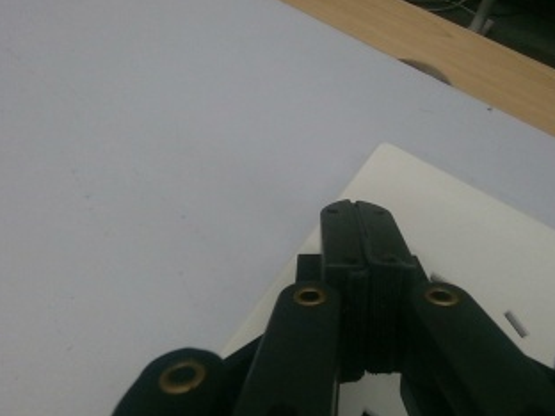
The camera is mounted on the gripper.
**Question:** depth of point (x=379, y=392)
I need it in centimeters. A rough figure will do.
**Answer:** About 9 centimeters from the camera.

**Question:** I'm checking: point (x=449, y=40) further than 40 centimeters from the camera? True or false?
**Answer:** false

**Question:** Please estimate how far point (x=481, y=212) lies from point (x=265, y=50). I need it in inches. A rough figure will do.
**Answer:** Straight line: 6 inches.

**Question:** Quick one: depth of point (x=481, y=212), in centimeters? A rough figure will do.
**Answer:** Its depth is about 13 centimeters.

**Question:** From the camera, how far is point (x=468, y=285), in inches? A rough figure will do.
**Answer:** It's about 4 inches away.

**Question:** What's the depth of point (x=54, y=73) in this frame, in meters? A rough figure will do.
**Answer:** I'd estimate 0.19 meters.

